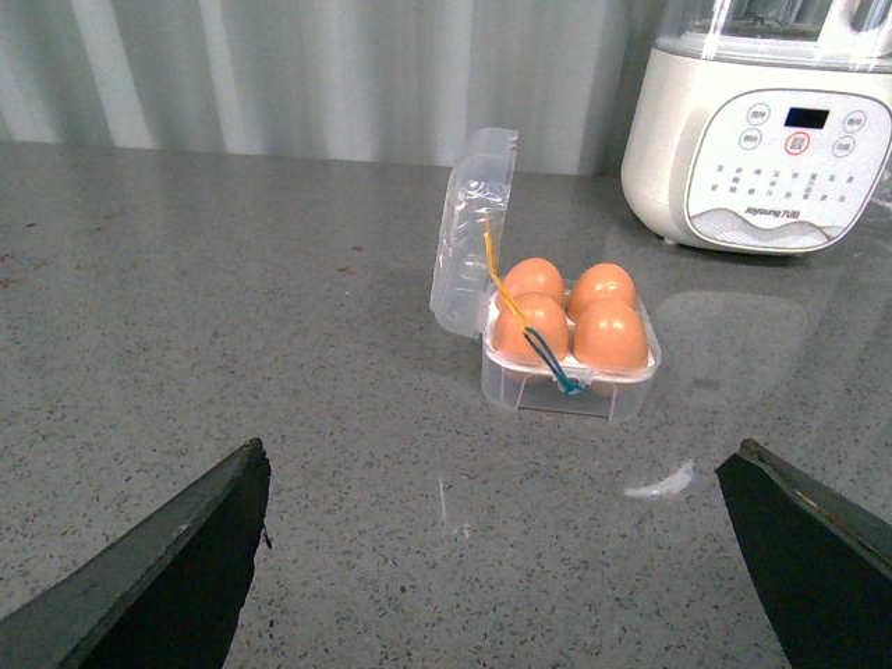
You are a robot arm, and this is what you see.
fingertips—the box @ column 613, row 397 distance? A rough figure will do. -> 9 in
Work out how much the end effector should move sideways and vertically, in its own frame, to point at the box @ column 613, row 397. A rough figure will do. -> right: 3 in, then down: 4 in
